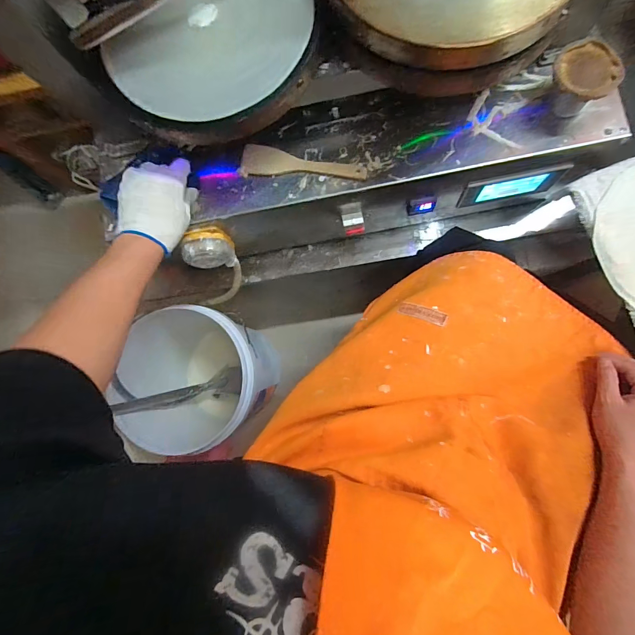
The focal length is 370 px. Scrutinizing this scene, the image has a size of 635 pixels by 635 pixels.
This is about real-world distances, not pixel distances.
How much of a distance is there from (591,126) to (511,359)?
1.251ft

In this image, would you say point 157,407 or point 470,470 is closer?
point 470,470

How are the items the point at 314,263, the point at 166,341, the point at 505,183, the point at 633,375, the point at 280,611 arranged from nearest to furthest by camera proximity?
the point at 280,611 < the point at 633,375 < the point at 505,183 < the point at 314,263 < the point at 166,341

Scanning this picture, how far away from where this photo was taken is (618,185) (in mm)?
530

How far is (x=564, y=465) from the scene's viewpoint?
448 millimetres

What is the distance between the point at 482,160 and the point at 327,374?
0.403 meters

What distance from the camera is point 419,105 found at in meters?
0.565

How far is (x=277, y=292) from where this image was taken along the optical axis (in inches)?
42.99

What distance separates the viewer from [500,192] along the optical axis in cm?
64.5

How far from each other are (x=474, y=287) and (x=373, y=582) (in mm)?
382

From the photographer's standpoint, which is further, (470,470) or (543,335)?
(543,335)

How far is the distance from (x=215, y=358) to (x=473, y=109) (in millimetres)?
885

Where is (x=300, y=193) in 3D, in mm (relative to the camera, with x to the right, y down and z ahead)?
(-26, -197, 586)

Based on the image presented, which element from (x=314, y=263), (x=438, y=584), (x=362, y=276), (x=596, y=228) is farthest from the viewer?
(x=362, y=276)

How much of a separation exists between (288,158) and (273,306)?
21.86 inches

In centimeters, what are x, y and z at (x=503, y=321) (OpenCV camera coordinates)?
(26.3, 0.6, 50.8)

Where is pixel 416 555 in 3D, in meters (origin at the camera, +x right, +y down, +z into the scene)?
(0.072, 0.173, 0.269)

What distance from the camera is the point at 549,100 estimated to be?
0.546 metres

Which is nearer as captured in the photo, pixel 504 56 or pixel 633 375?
pixel 504 56

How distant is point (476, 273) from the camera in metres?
0.508

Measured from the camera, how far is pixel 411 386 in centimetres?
46.1

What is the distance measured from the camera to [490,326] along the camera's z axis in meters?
0.504

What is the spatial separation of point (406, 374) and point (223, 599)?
0.319 meters
